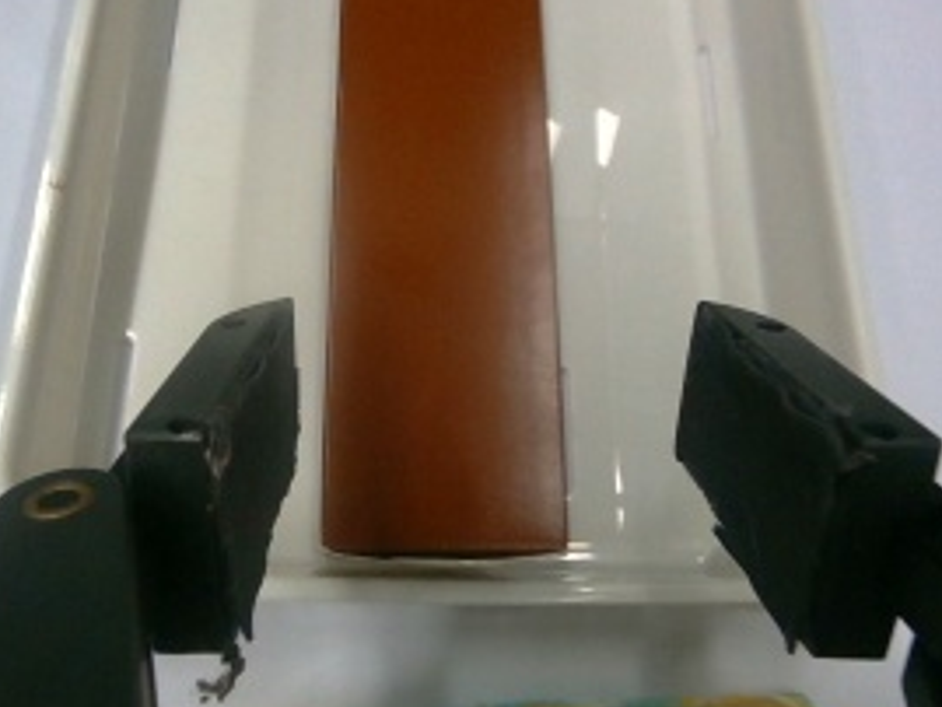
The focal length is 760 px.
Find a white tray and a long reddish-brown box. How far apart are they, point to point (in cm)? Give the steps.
White tray: pixel (183, 211), depth ≈ 21.2 cm
Long reddish-brown box: pixel (446, 467), depth ≈ 14.9 cm
Offset in the image plane ≈ 9.2 cm
Depth offset = 21.2 − 14.9 = 6.3 cm
Total distance = √(offset in the image plane² + depth offset²) = √(9.2² + 6.3²) = 11.2 cm
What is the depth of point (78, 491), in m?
0.065
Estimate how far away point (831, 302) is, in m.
0.203
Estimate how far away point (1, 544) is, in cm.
5.9
